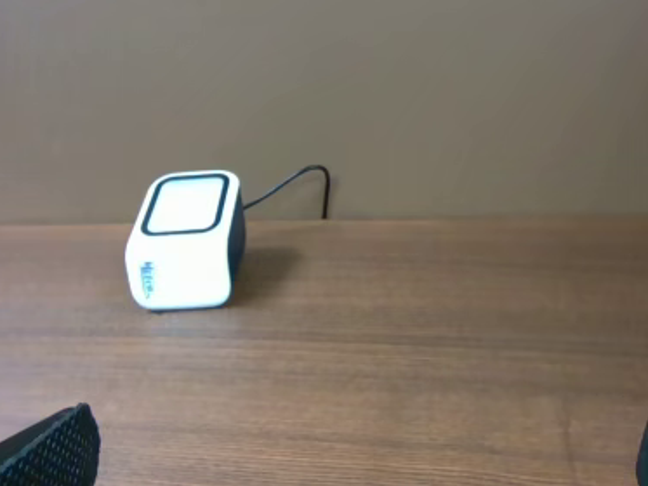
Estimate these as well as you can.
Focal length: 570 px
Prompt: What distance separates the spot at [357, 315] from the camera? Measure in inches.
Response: 18.4 in

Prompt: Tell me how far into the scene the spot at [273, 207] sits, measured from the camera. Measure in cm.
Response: 65.5 cm

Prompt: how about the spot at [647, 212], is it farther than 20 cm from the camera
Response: yes

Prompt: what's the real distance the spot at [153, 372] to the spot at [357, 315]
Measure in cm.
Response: 16.2 cm

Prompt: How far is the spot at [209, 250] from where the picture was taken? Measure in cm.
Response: 48.3 cm

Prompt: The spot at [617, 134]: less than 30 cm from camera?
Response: no

